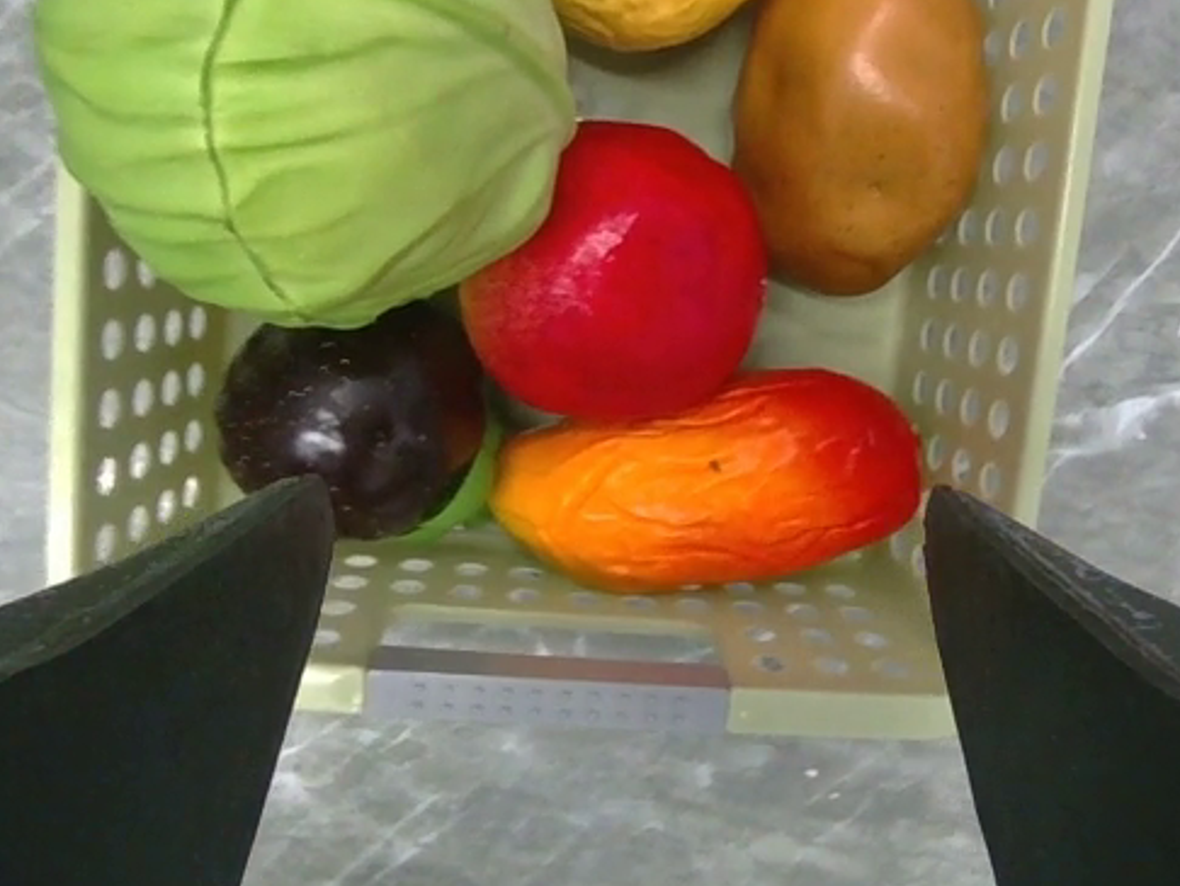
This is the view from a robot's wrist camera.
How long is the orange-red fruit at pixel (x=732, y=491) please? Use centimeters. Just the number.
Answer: 10.5
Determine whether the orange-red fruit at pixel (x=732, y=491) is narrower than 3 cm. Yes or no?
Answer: no
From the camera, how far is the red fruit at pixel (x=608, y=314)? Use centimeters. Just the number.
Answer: 23.5
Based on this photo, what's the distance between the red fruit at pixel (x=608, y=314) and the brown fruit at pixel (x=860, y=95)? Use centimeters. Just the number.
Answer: 7.7
